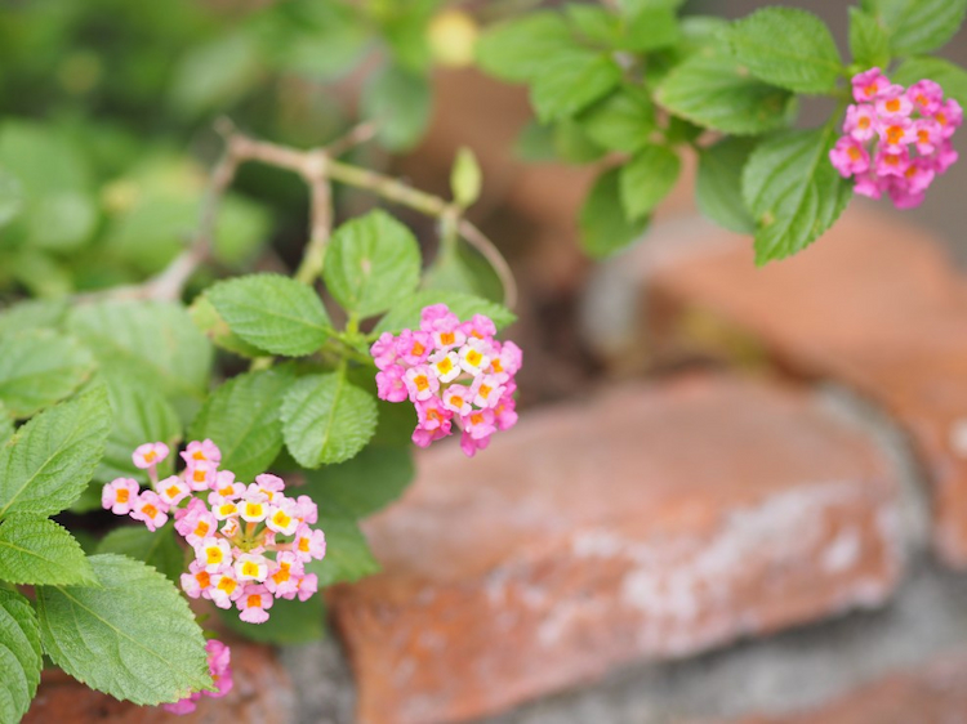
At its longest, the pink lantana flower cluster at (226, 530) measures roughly 48 mm.
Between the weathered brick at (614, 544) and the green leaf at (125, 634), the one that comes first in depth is the green leaf.
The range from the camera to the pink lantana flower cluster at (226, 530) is 333 mm.
